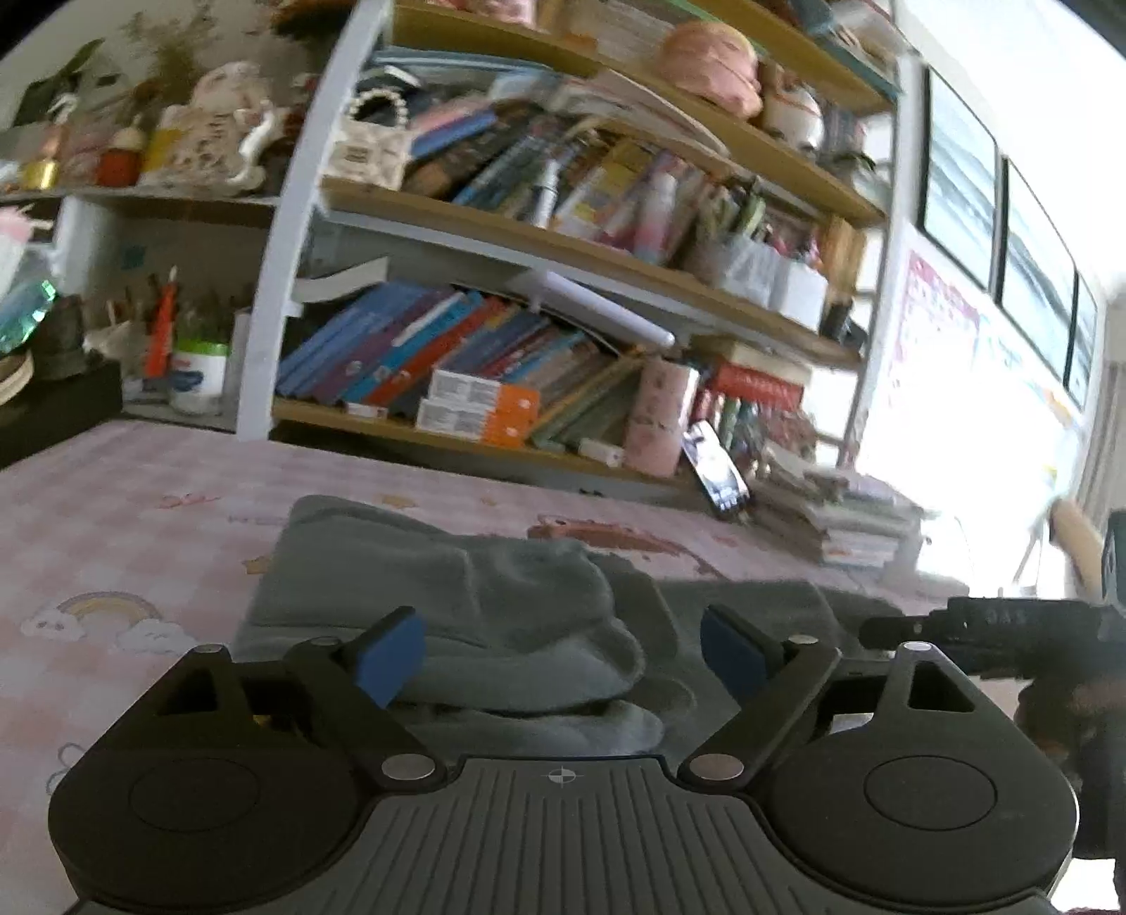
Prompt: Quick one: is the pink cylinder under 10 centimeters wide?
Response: yes

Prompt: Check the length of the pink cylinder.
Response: 16.3 centimeters

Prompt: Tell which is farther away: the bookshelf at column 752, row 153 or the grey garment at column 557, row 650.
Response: the bookshelf

